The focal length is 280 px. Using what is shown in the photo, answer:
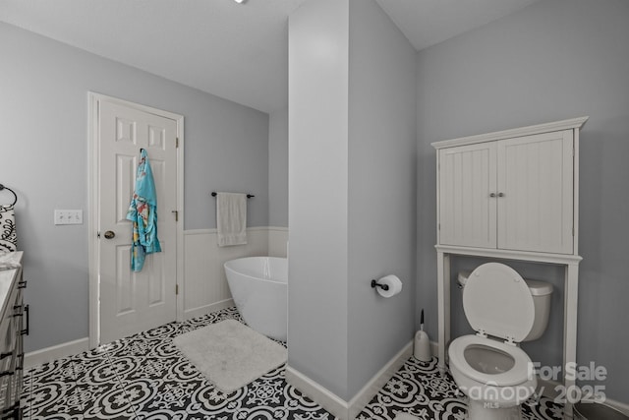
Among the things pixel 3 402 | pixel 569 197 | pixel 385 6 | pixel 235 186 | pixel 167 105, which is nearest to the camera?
pixel 3 402

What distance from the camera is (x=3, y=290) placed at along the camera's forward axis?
1044mm

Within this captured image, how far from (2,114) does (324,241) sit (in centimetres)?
248

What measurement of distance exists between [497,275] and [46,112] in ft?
11.3

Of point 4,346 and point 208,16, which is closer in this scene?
point 4,346

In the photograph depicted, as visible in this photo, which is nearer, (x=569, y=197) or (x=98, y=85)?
(x=569, y=197)

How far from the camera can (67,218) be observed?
222cm

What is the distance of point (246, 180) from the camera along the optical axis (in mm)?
3559

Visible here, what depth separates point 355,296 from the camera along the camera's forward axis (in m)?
1.63

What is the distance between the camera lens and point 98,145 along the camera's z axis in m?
2.37

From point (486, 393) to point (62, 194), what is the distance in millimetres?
3140

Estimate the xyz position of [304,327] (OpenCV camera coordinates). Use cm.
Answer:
(-7, 77, 181)

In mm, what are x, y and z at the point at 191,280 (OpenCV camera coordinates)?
(-1349, 774, 3012)

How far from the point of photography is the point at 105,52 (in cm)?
233

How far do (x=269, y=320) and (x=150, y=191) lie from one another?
5.39 ft

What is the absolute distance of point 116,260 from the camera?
2.49m

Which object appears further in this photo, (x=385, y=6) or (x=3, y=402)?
(x=385, y=6)

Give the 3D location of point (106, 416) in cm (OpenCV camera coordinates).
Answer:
(-122, 121, 162)

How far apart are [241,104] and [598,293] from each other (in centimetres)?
365

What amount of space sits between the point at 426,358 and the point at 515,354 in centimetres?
79

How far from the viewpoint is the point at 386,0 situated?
1.77 m

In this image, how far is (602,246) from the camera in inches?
63.2

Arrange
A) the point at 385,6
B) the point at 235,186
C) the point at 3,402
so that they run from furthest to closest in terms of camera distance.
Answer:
the point at 235,186, the point at 385,6, the point at 3,402
